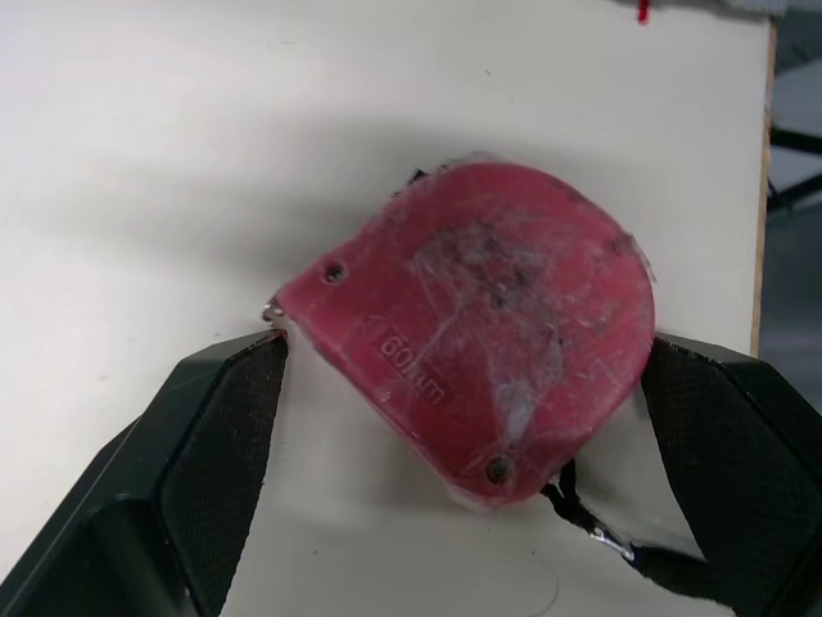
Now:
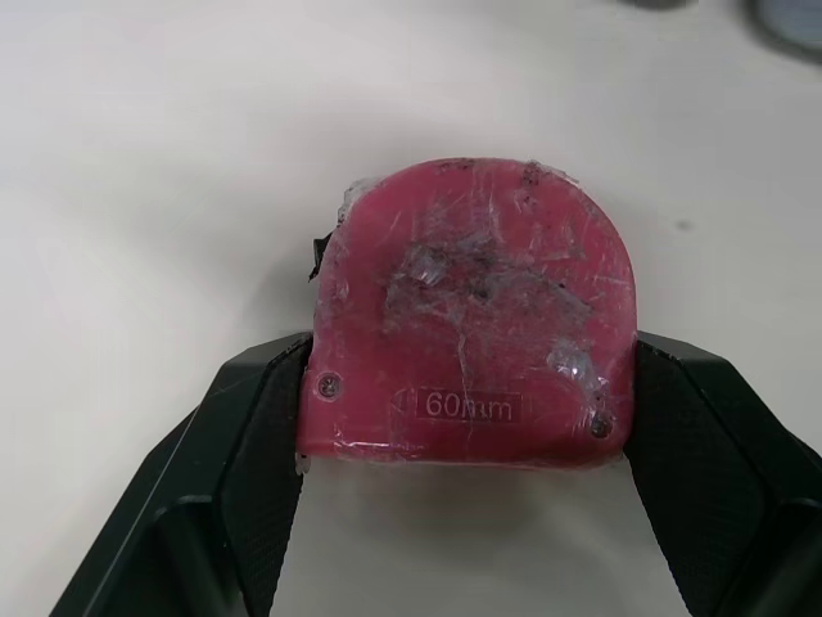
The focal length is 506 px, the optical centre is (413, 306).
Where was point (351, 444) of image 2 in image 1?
moved
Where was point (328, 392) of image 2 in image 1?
moved
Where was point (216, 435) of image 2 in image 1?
on the gripper
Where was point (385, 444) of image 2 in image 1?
moved
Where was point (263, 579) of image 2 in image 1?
on the gripper
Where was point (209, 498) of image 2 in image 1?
on the gripper
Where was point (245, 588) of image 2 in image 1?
on the gripper
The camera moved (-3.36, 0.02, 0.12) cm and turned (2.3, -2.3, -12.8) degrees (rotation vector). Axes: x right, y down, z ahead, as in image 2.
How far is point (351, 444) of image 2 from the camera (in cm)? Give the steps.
Match in image 1: it moved, so can't triangulate
Depth by eye ≈ 8.0 cm
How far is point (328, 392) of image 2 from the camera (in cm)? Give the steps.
Match in image 1: it moved, so can't triangulate
Depth by eye ≈ 8.2 cm
